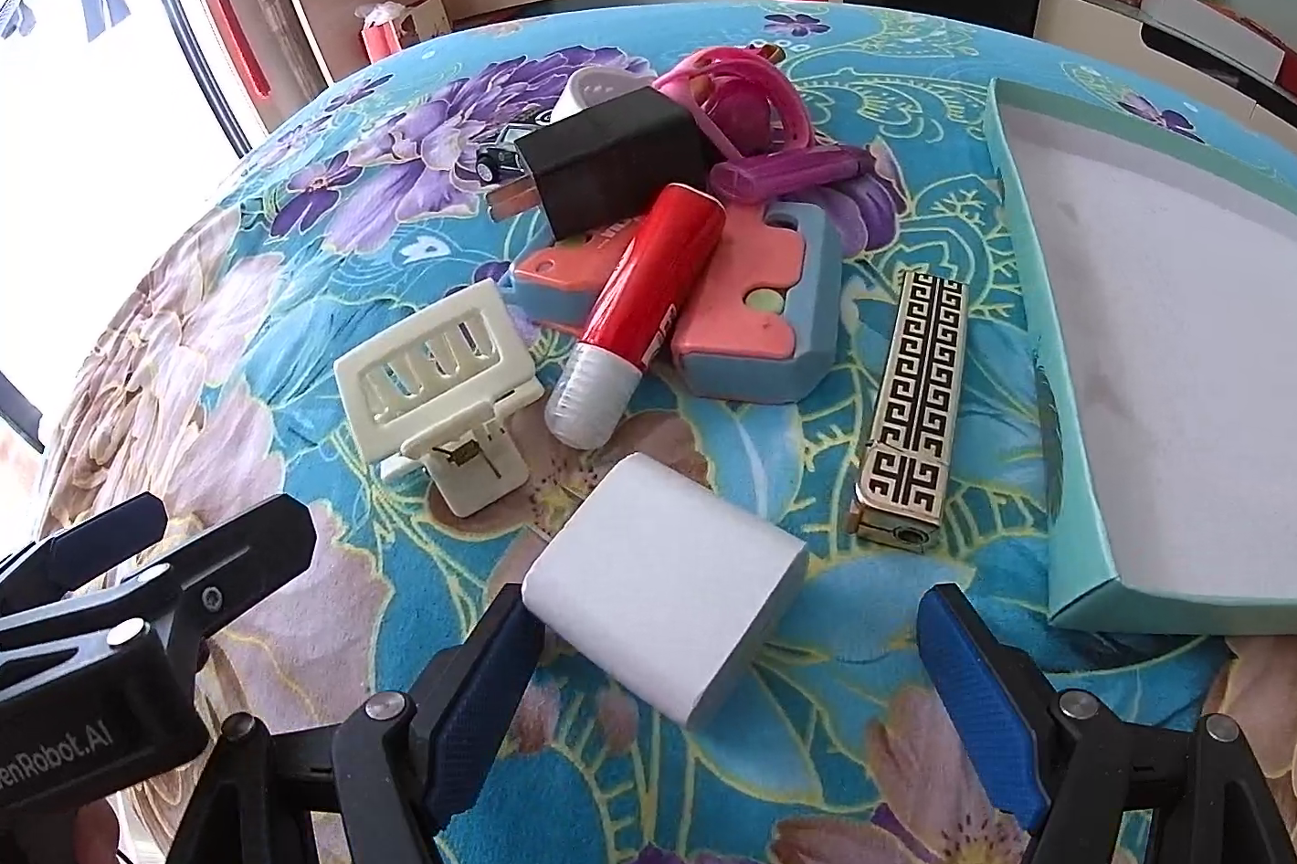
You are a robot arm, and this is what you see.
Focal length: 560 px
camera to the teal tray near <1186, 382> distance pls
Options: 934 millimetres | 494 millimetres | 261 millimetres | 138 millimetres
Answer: 138 millimetres
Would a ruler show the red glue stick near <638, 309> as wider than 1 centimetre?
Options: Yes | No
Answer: Yes
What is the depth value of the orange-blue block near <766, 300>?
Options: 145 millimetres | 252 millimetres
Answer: 145 millimetres
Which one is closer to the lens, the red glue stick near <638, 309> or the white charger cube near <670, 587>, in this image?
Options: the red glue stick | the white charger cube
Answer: the white charger cube
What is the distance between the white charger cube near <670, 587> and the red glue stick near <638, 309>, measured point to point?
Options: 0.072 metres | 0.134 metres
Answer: 0.072 metres
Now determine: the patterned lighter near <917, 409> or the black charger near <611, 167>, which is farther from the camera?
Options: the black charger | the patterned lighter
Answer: the black charger
